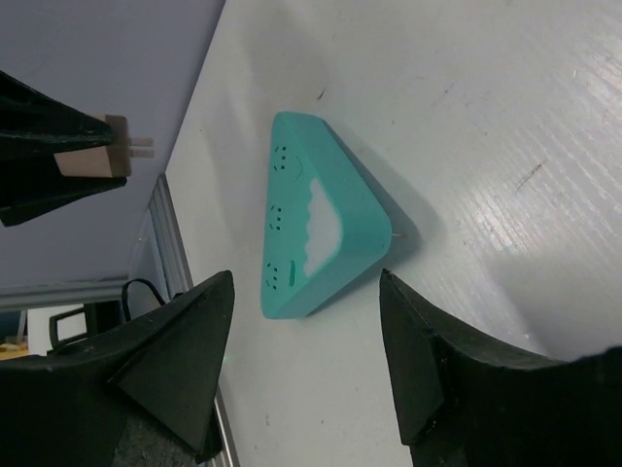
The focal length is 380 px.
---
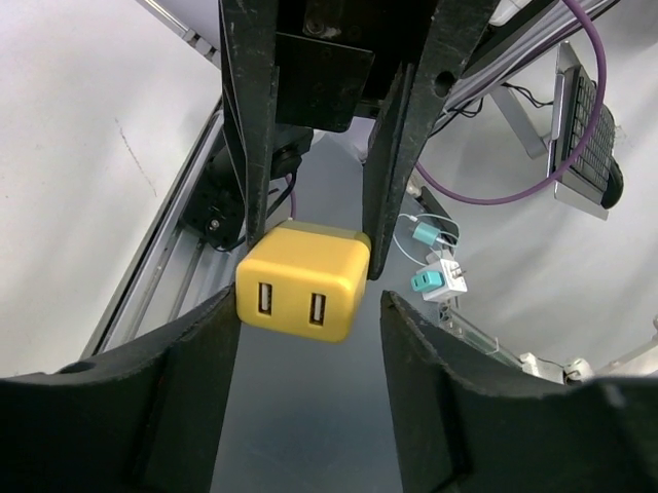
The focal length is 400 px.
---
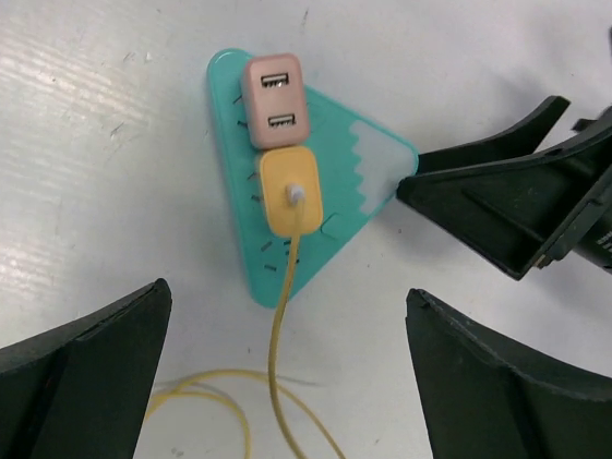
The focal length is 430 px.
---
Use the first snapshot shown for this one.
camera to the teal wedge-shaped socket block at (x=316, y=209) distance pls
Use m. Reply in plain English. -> Approximately 0.215 m.
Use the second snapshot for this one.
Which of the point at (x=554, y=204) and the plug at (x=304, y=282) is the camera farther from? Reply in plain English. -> The point at (x=554, y=204), I'd say.
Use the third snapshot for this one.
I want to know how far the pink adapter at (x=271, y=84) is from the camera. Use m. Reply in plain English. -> Its depth is about 0.193 m.
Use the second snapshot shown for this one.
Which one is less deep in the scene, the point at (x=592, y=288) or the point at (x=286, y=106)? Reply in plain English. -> The point at (x=286, y=106), it seems.
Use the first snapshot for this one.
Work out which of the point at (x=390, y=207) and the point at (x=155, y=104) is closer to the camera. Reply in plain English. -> That would be the point at (x=390, y=207).
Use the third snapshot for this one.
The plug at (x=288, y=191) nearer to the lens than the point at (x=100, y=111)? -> Yes
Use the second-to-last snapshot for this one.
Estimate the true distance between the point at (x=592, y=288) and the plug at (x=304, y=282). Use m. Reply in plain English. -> Around 1.293 m, point to point.
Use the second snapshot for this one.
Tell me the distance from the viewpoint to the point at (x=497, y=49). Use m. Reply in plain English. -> Looks like 0.454 m.
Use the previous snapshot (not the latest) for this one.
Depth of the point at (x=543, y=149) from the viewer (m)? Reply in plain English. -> Close to 0.685 m.
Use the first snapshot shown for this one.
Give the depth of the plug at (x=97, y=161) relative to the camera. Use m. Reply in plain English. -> The plug at (x=97, y=161) sits about 0.259 m away.
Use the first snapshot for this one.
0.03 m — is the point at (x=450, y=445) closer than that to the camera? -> No
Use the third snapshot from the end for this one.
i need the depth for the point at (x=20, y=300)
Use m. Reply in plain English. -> The depth is 0.649 m.
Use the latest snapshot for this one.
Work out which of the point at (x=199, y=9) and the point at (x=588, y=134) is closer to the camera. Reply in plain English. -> The closer one is the point at (x=588, y=134).
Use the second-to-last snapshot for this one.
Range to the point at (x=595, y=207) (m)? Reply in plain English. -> Depth: 0.695 m.
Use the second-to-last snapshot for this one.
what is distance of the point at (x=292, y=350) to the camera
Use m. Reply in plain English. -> 0.474 m.
